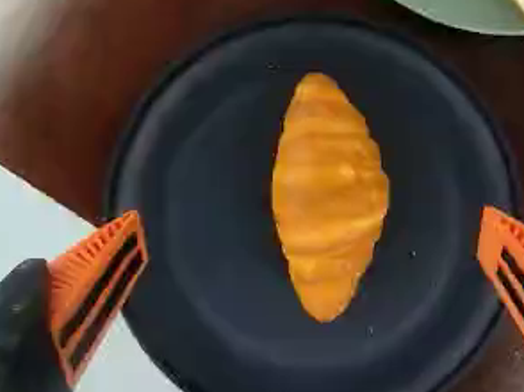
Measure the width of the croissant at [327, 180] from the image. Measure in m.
0.065 m wide.

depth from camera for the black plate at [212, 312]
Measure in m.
That's 0.272 m.

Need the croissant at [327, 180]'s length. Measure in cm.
13.9 cm end to end.

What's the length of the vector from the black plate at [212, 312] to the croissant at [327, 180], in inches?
I get 4.8 in.

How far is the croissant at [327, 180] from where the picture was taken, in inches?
Roughly 8.9 in.

